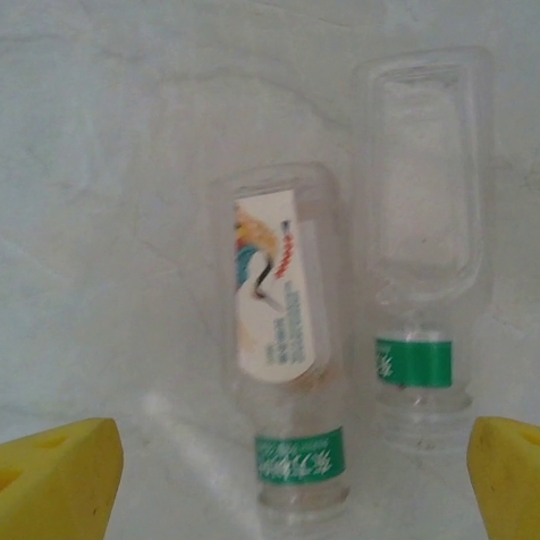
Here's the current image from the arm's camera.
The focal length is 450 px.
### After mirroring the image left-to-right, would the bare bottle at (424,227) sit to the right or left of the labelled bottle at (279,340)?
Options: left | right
left

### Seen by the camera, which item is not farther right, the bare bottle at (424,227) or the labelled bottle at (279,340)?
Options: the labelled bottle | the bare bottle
the labelled bottle

